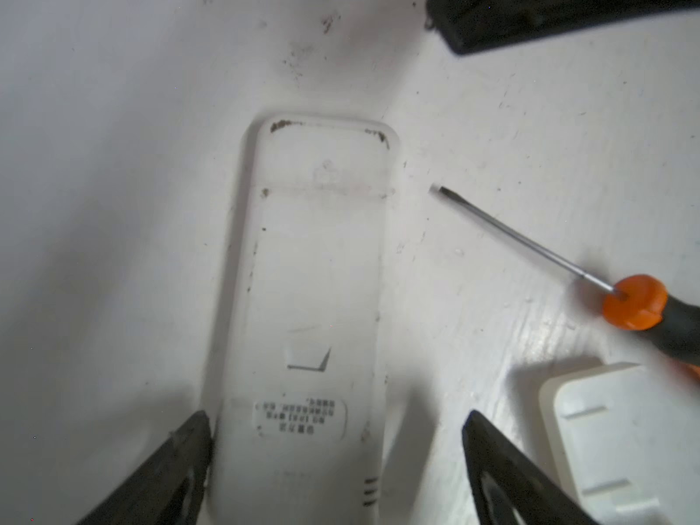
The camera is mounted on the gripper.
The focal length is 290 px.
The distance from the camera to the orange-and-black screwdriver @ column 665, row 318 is 4 in.
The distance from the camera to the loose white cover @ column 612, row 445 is 4 in.
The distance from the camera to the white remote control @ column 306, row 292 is 4 in.
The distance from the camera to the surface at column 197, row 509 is 3 in.
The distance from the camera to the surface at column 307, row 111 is 5 in.
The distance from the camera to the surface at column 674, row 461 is 4 in.
